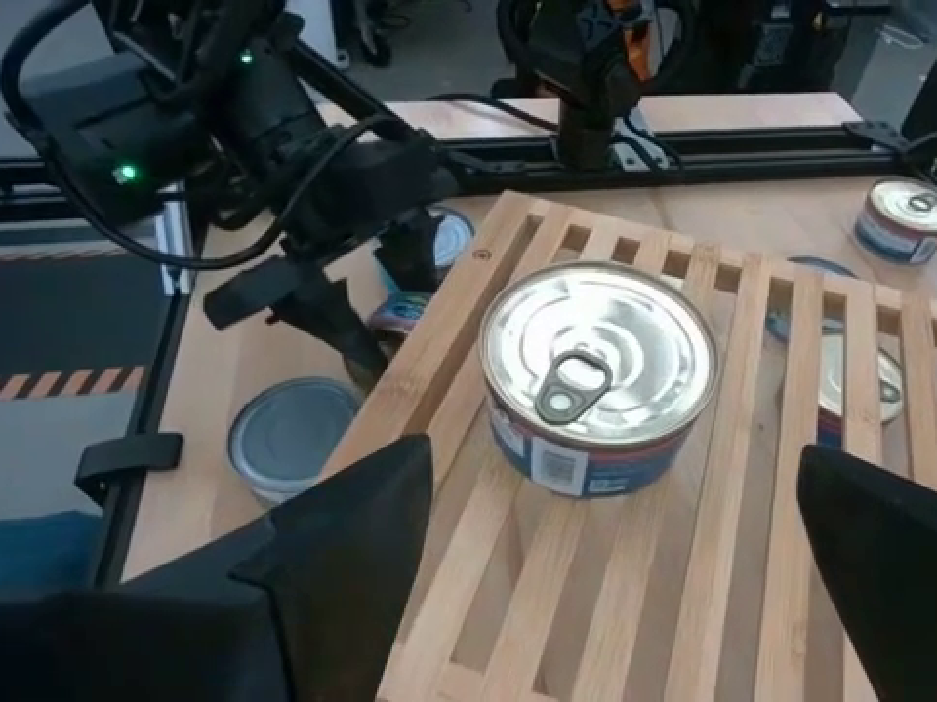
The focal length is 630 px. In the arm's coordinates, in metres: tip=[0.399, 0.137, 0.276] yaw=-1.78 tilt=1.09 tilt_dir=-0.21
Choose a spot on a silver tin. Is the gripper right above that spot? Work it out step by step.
Silver tin: at (596, 348)
Where the gripper would land: (597, 661)
Offset right in the picture ≈ 0.001 m
Offset up in the picture ≈ 0.096 m
Picture right, in the arm's axes = (cos(yaw), sin(yaw)) = (cos(-1.78), sin(-1.78)) = (-0.208, -0.978)
Picture up, in the arm's axes = (-sin(yaw), cos(yaw)) = (0.978, -0.208)
Move = offset right × picture right + offset up × picture up = 0.001 × (-0.208, -0.978) + 0.096 × (0.978, -0.208) = (0.094, -0.021) m
New position = tip + move = (0.399, 0.137) + (0.094, -0.021) = (0.493, 0.116) m
Distance to move = √(0.094² + (-0.021)²) = 0.096 m
Lined up (within 0.02 m)? 0.096 ≥ 0.02, so no
